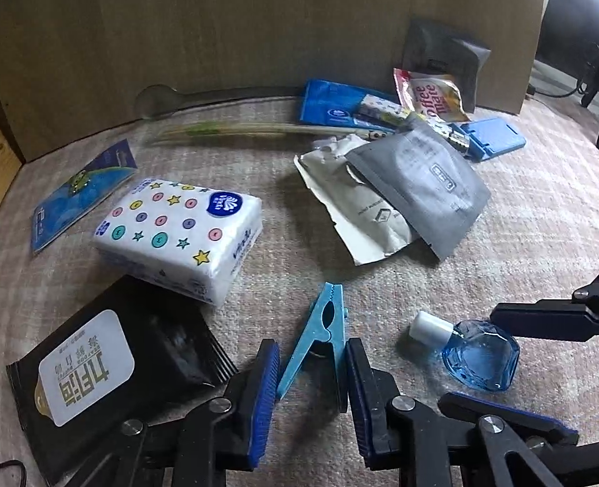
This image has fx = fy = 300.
Check: the surface at [449, 244] nearer than 9.5cm to camera? Return a boolean.
false
How far is it from the surface at [74, 142] over to the surface at [107, 227] in centimetres? No need to be exact.
20cm
Which is the more faraway one, the surface at [215, 392] or the surface at [201, 196]?
the surface at [201, 196]
How far back from the lens is the surface at [178, 92] in centimetres? No need to be exact.
21cm
How far from the camera would you say the surface at [104, 453] is in centimetres? No need to be exact.
5cm
